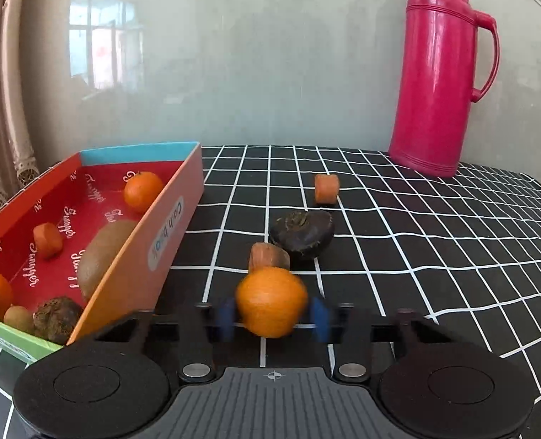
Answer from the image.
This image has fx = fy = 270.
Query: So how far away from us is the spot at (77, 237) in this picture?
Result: 211 millimeters.
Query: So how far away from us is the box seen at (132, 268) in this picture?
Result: 123 millimeters.
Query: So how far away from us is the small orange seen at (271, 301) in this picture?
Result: 121 millimeters.
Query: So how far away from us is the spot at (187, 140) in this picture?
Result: 469 millimeters.
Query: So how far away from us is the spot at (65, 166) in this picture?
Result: 238 millimeters.
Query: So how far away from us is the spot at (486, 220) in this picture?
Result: 261 millimeters.
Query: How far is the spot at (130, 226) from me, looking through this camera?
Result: 152 millimeters.
